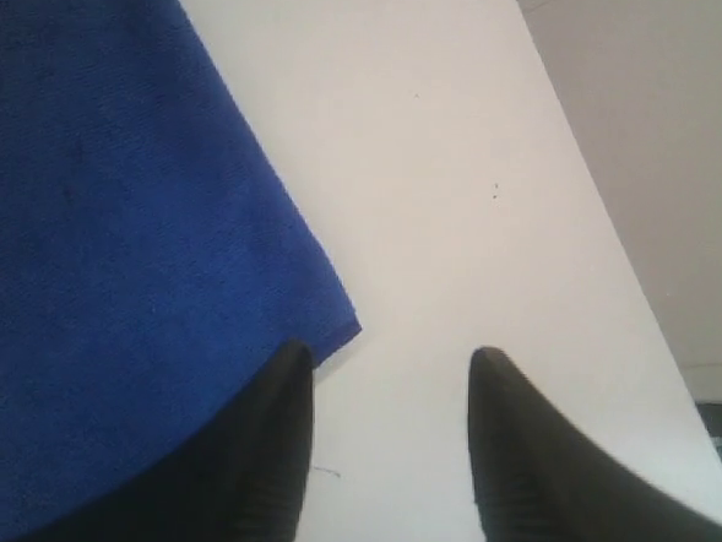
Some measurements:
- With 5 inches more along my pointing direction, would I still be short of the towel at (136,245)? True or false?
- false
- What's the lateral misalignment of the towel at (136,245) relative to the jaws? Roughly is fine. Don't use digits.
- left three inches
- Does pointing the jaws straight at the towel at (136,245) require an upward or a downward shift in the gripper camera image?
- up
